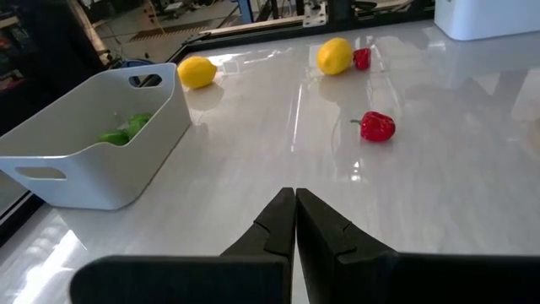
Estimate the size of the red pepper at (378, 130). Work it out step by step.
Physical size ≈ 3.0 cm
Endpoints: (378, 112), (378, 141)
Size in pixels = 141 - 112 = 29 px
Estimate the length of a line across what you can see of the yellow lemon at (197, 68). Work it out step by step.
Physical size ≈ 5.2 cm
Endpoints: (197, 57), (197, 88)
Size in pixels = 88 - 57 = 31 px
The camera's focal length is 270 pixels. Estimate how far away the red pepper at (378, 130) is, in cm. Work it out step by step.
Depth = focal length × physical size / size in pixels = 270 × 3.0 / 29 = 27.9 cm
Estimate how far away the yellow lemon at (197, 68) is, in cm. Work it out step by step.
Depth = focal length × physical size / size in pixels = 270 × 5.2 / 31 = 45.3 cm
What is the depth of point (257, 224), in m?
0.07
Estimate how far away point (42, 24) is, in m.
2.26
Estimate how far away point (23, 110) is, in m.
2.49
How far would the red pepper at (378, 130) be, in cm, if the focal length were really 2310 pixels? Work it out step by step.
Depth = focal length × physical size / size in pixels = 2310 × 3.0 / 29 = 239.0 cm
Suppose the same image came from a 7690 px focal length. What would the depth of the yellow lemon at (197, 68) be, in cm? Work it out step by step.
Depth = focal length × physical size / size in pixels = 7690 × 5.2 / 31 = 1289.9 cm
